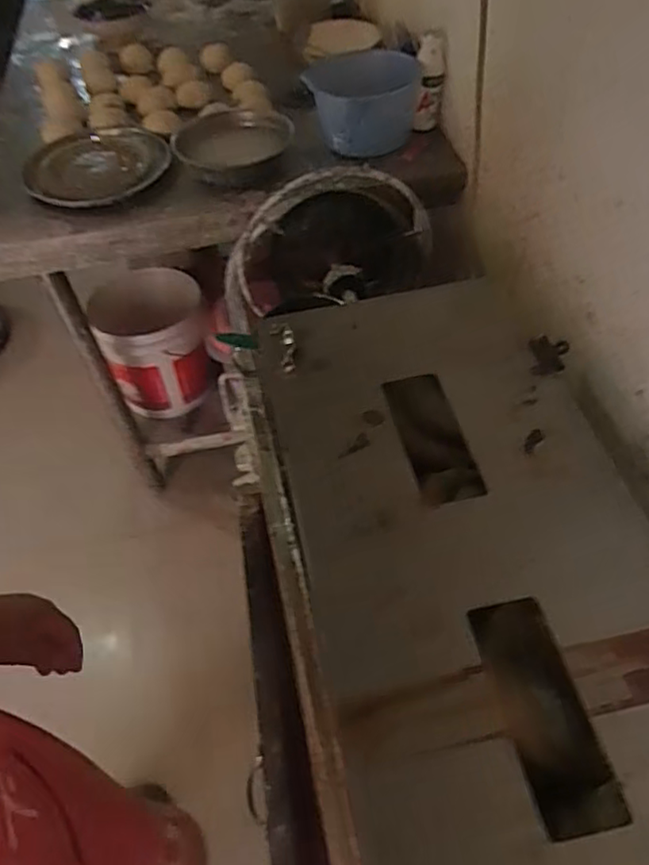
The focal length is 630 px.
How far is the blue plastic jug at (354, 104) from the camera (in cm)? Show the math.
Edge pixels: (300, 79), (420, 79)
Real size ~ 19.9 cm
Size in the image = 420 - 300 = 120 px
Distance = focal length * real size / size in the image = 630 * 19.9 / 120 = 104.5 cm
